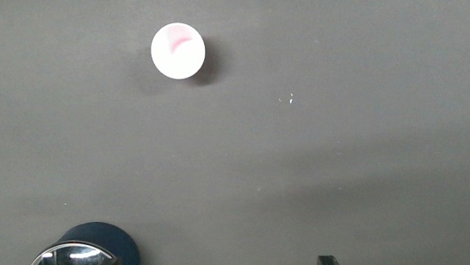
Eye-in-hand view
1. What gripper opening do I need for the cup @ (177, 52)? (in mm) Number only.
78
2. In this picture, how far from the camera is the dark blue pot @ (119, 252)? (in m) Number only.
0.584
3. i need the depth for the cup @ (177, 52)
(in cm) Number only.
51.4
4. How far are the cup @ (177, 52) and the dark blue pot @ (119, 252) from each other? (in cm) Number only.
35.7
